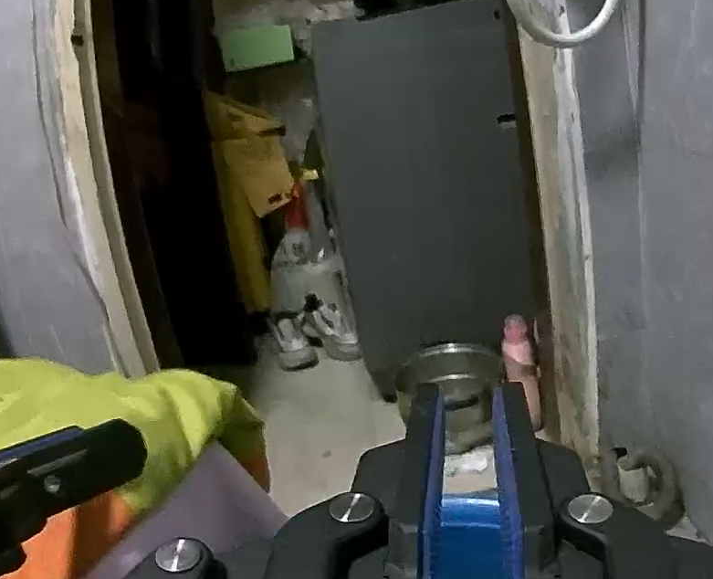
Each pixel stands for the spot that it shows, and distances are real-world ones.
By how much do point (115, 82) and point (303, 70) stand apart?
1074 mm

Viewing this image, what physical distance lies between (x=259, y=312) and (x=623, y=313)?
121.4 centimetres

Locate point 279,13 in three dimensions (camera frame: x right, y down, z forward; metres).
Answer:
(-0.309, -0.980, 1.845)

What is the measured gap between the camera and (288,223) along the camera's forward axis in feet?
5.67

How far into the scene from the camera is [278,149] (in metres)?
1.73

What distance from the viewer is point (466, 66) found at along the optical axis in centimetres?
106.9

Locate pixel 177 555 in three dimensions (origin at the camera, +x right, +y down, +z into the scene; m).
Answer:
(-0.027, 0.037, 0.070)

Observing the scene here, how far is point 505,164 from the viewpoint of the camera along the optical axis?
1127 millimetres

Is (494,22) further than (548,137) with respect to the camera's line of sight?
Yes

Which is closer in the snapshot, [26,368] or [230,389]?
[230,389]

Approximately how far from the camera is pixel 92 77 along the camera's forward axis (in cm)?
77.4

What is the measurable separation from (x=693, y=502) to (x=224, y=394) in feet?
2.40

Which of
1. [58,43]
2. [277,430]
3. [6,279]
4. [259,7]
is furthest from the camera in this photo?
[259,7]

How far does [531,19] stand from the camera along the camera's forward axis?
1.953 feet

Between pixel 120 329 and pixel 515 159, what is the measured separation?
836 millimetres

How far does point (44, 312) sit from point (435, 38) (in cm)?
89.4

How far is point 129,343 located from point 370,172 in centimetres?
57.7

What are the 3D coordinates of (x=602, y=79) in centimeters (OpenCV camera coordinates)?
(34.5, -30.0, 70.6)

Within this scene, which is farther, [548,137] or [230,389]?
[548,137]

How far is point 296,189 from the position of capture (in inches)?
68.18

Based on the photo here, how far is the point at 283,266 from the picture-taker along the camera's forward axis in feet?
5.64

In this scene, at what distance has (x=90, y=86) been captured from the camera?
0.77m

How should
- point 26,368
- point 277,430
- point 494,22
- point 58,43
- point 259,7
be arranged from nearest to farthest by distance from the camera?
1. point 26,368
2. point 58,43
3. point 494,22
4. point 277,430
5. point 259,7
